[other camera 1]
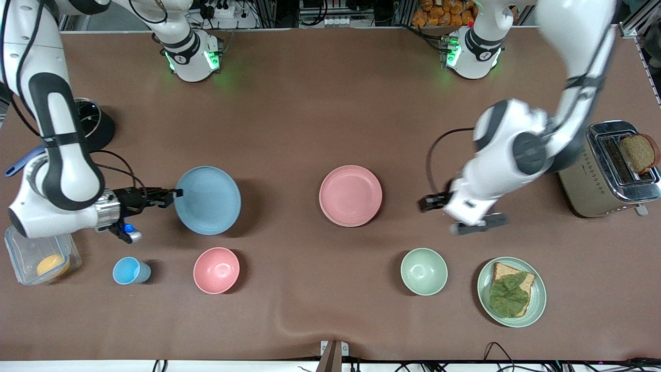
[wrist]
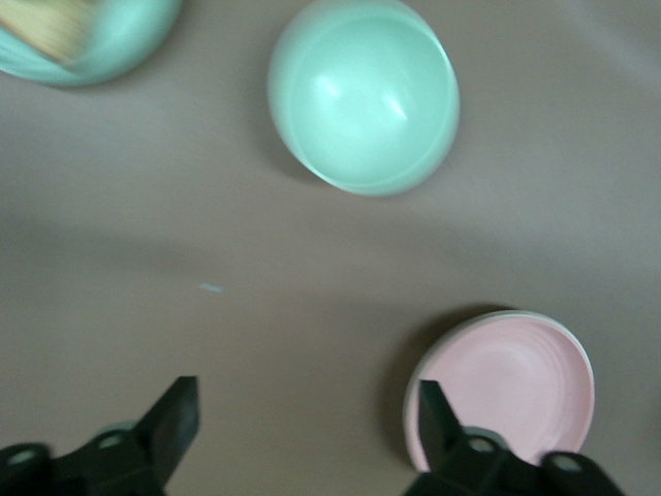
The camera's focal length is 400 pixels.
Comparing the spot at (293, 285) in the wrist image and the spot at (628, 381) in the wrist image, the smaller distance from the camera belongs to the spot at (293, 285) in the wrist image.
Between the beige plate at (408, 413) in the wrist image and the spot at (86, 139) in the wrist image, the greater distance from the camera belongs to the beige plate at (408, 413) in the wrist image.
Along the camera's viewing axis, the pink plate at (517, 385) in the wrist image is 40.7 centimetres out.
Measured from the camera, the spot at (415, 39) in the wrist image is 31.3 centimetres away.
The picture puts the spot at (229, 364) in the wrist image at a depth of 38.3 centimetres.
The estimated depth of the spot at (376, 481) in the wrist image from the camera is 42.8 centimetres.
